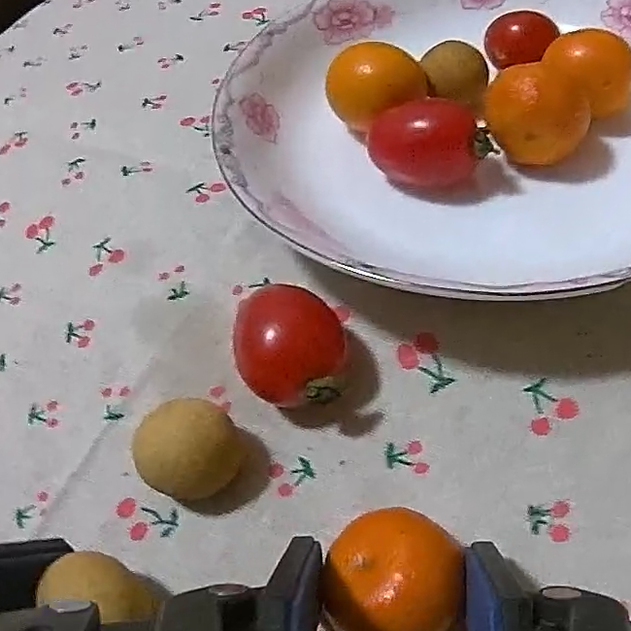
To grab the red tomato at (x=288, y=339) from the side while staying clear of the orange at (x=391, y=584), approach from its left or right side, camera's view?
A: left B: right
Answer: A: left
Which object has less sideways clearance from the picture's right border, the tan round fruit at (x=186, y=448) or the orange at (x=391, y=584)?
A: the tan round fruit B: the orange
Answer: B: the orange
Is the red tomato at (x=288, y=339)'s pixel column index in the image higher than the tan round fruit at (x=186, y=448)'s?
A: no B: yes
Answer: B: yes
